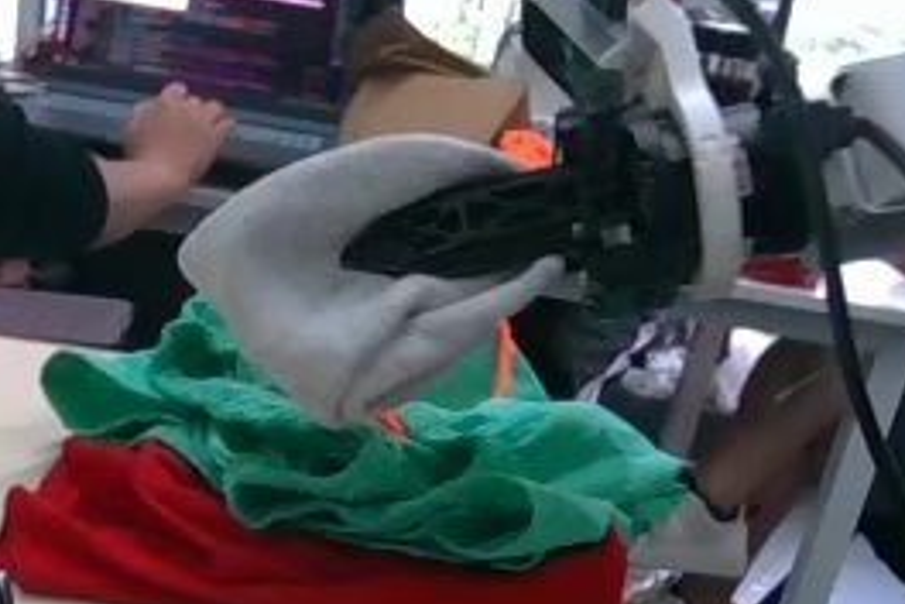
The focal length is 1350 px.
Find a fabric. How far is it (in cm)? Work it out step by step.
Pixel: (125, 530)
Opposite edges: (8, 507), (623, 592)
Apparent span = √((623 - 8)² + (592 - 507)²) = 621 px
True span ≈ 21.8 cm
Depth = focal length × true span / apparent span = 1350 × 21.8 / 621 = 47.4 cm
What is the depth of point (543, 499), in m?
0.456
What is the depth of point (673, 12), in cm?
37.0
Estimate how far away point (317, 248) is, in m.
0.385
